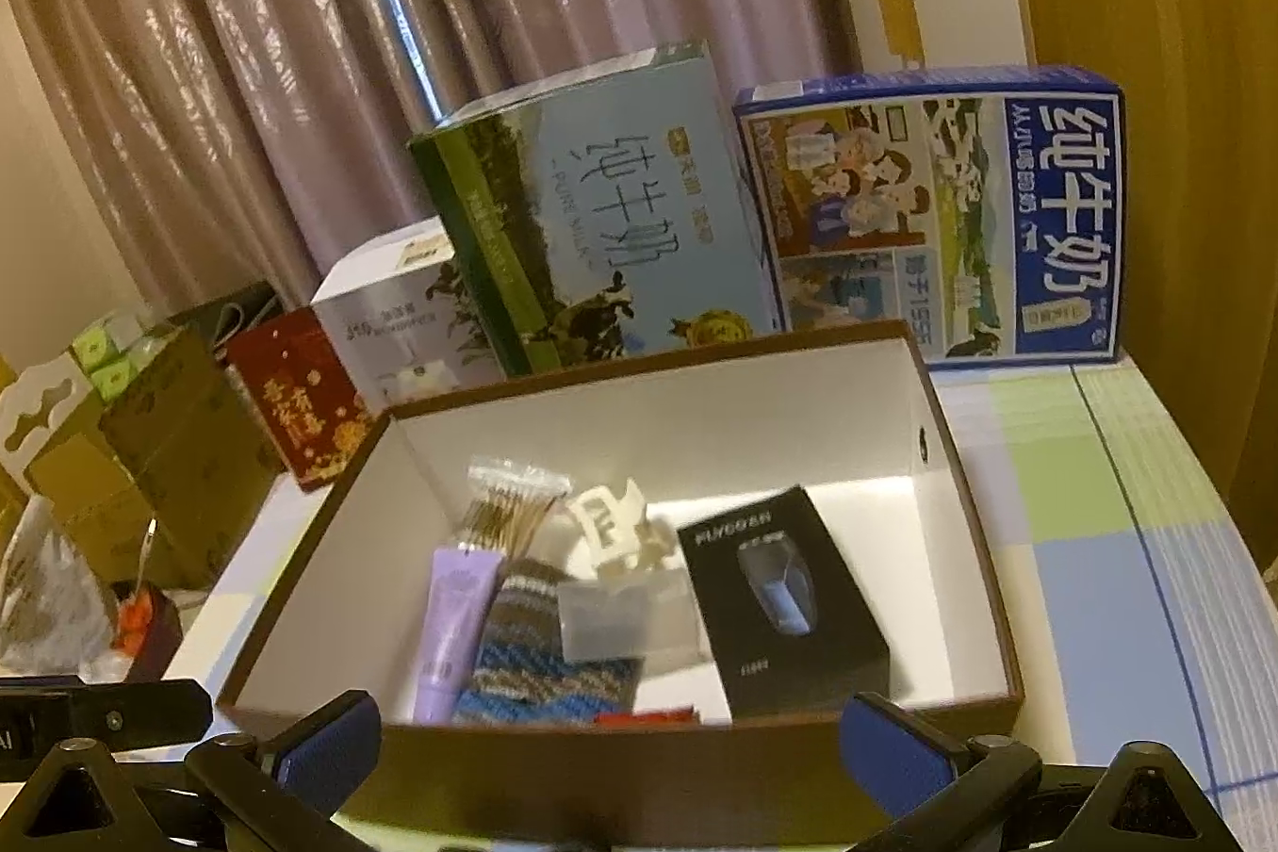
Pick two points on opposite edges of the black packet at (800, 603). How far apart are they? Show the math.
Real span ~ 7.7 cm
Edges: (707, 633), (857, 586)
Span in the image = sqrt((857 - 707)**2 + (633 - 586)**2) = 157 px
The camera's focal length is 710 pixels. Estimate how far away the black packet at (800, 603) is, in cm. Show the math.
Distance from the camera = focal length * real span / span in the image = 710 * 7.7 / 157 = 34.8 cm
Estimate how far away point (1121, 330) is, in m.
0.426
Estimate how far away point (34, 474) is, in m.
0.943
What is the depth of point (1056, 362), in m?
0.464
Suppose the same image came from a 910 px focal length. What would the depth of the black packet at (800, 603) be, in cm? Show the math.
Distance from the camera = focal length * real span / span in the image = 910 * 7.7 / 157 = 44.6 cm
